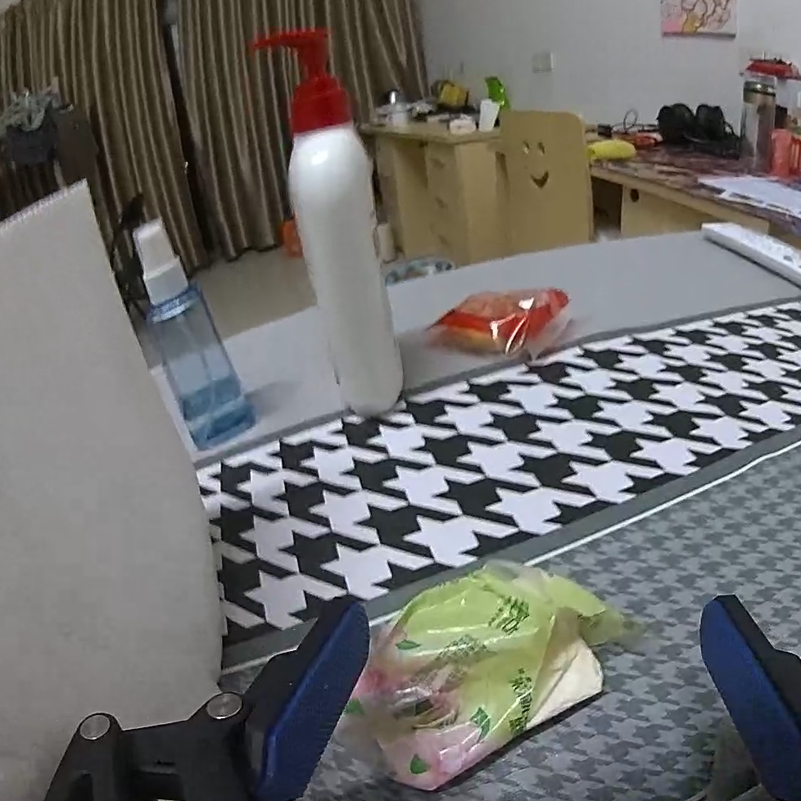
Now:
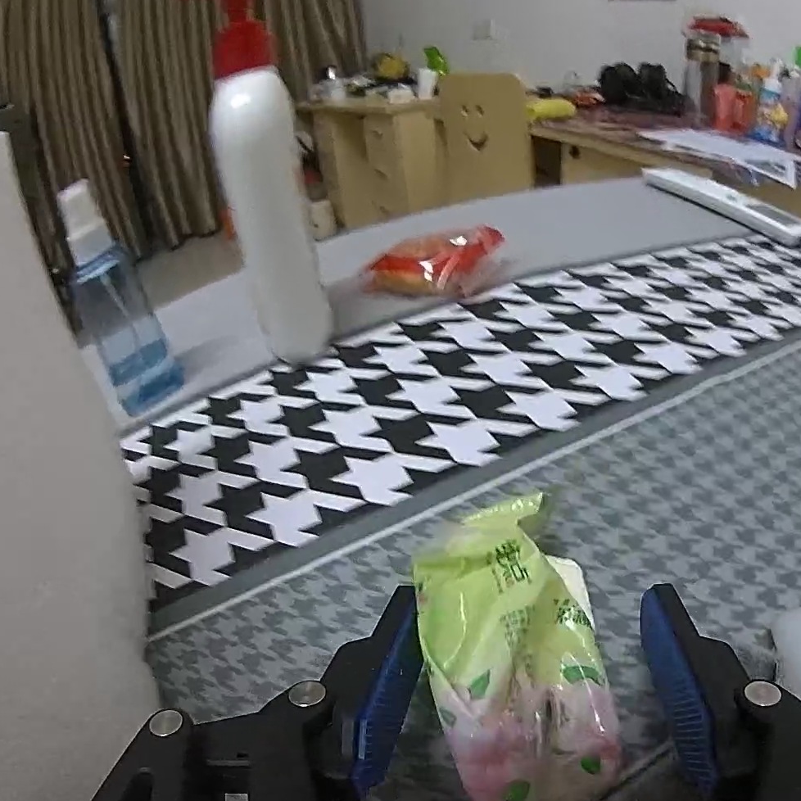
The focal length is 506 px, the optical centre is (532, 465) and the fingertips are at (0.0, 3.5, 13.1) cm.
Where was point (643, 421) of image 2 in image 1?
[695, 496]
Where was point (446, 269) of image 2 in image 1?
[514, 331]
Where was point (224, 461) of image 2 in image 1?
[296, 508]
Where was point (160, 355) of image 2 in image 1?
[231, 392]
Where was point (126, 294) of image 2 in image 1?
[195, 324]
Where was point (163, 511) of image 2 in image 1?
[235, 551]
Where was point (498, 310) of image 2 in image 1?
[563, 375]
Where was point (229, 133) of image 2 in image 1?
[309, 190]
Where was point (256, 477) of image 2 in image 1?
[329, 527]
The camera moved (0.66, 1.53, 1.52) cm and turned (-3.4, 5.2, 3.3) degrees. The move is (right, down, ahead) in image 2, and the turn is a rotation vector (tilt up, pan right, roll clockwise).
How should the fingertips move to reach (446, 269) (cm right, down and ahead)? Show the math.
Match in image 1: (514, 331)
Lens distortion: too large to triangulate
Depth by eye ≈ 25.6 cm
Right of the camera ≈ -4.6 cm
Down from the camera ≈ -10.6 cm
From the fingertips = (right, down, depth) − fingertips = (-4.6, -10.6, 25.6) − (0.0, 3.5, 13.1) = (-4.6, -14.1, 12.5) cm
Between the fingers? no
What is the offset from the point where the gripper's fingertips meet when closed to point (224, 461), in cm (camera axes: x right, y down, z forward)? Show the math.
Match in image 1: (296, 508)
Lens distortion: too large to triangulate
Depth by eye ≈ 18.6 cm
Right of the camera ≈ -13.1 cm
Down from the camera ≈ -0.2 cm
From the fingertips = (right, down, depth) − fingertips = (-13.1, -0.2, 18.6) − (0.0, 3.5, 13.1) = (-13.1, -3.7, 5.5) cm
Between the fingers? no
